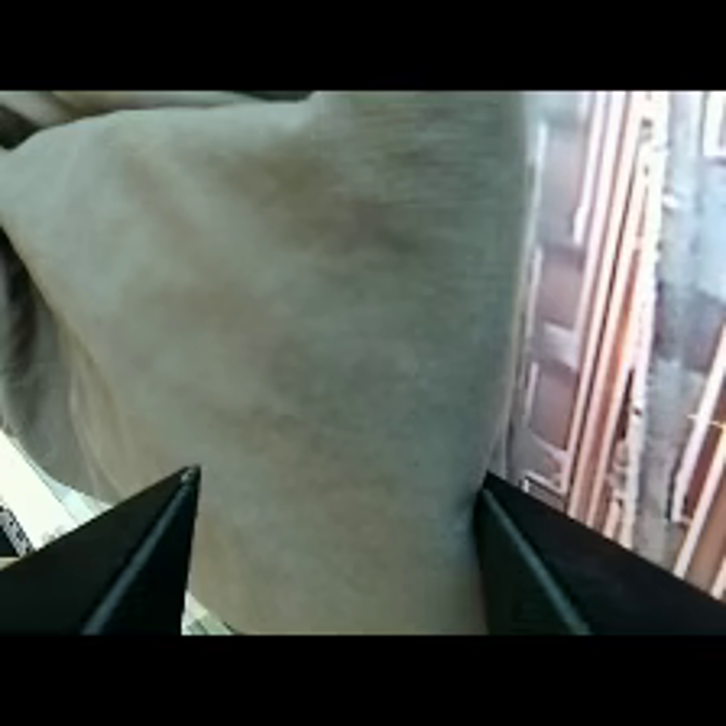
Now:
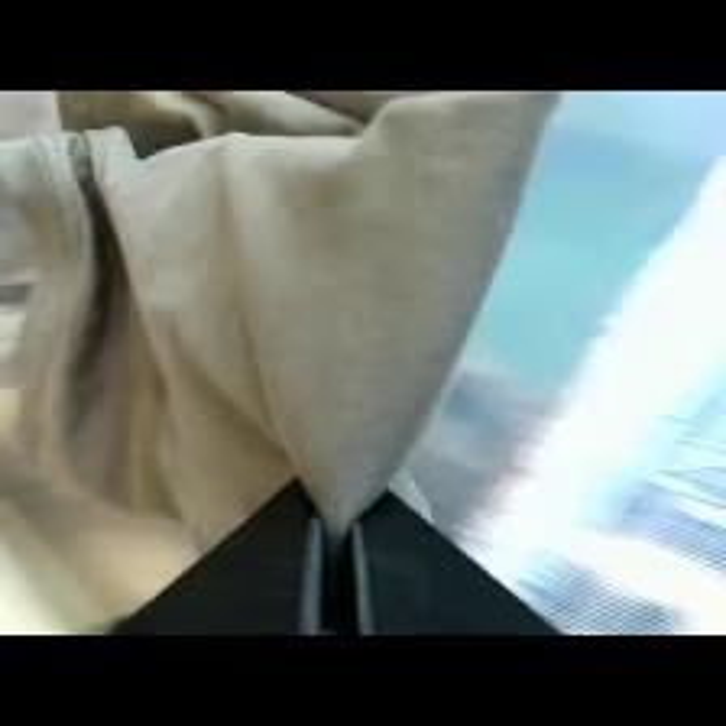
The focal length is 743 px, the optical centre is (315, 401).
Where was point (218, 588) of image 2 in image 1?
on the gripper
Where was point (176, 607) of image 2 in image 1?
on the gripper
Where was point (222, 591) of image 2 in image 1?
on the gripper
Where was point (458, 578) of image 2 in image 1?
on the gripper
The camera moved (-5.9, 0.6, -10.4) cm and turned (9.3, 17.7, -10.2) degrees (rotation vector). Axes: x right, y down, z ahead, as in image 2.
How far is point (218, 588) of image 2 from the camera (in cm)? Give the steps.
In image 1: it moves with the camera, so can't triangulate
Depth by eye: about 10.8 cm
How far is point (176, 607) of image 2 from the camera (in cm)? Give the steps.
In image 1: it moves with the camera, so can't triangulate
Depth by eye: about 10.2 cm
